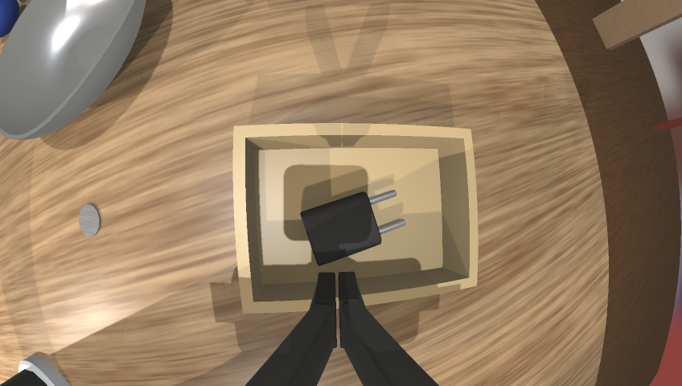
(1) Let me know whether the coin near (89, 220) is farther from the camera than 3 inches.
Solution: Yes
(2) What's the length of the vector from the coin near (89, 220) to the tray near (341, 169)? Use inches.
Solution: 7.4
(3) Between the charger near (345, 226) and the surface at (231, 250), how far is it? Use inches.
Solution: 2.9
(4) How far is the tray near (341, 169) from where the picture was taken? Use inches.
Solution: 6.7
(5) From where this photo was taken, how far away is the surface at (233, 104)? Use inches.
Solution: 6.5
